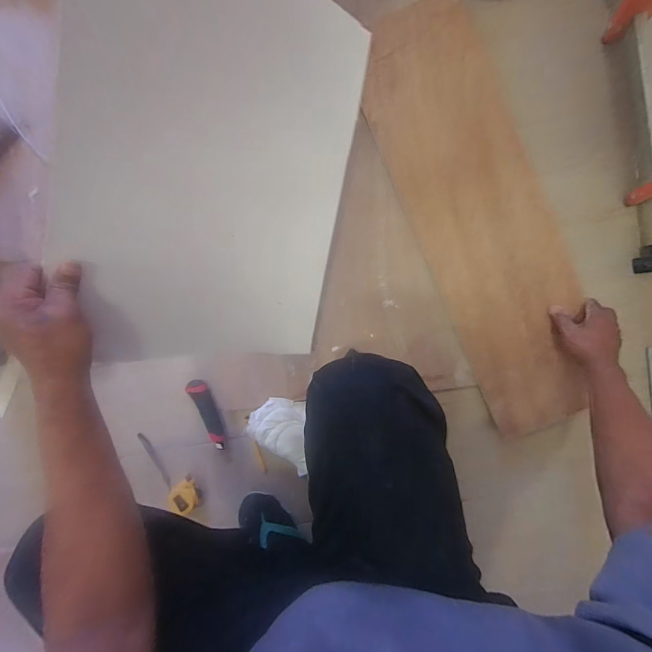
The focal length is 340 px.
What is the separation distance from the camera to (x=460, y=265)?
25.65 inches

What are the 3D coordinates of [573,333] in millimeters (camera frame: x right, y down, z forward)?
(403, 12, 575)

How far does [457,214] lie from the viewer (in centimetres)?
64.9

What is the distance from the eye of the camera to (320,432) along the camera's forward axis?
0.373 metres

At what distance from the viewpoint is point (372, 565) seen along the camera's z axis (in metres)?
0.335

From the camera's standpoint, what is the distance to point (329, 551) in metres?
0.371

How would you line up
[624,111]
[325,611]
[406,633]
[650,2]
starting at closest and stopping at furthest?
[406,633] → [325,611] → [650,2] → [624,111]

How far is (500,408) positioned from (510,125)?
537mm

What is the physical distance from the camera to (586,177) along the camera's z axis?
71.0 cm

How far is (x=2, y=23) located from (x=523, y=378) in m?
1.271

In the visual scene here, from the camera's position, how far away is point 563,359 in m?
0.649

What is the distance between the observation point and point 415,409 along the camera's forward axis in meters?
0.364

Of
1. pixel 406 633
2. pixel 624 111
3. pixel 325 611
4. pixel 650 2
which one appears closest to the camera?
pixel 406 633

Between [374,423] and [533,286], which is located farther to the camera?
[533,286]

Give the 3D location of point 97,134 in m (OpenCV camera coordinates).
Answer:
(-0.223, -0.187, 0.326)

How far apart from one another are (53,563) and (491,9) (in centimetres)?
103.9

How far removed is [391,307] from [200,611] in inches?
21.07

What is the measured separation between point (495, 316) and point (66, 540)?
688mm

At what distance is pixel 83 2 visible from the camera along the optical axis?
29.6 cm

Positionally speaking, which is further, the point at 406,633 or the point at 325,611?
the point at 325,611

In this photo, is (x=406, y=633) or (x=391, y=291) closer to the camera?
(x=406, y=633)

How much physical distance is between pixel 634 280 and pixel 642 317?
0.246ft

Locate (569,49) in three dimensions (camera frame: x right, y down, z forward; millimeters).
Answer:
(462, -525, 664)
